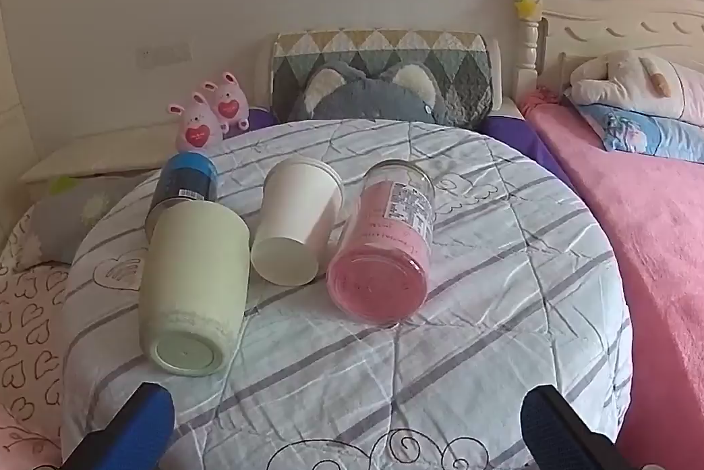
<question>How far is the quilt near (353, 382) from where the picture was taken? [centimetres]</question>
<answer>25.1 centimetres</answer>
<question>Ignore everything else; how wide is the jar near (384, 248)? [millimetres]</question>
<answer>62 millimetres</answer>
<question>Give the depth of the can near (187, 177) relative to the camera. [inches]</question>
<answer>14.6 inches</answer>
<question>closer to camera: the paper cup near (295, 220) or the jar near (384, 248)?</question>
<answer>The jar</answer>
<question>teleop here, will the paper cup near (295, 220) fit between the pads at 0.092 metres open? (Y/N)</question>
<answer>Y</answer>
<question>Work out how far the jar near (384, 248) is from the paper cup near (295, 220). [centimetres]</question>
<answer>8.4 centimetres</answer>
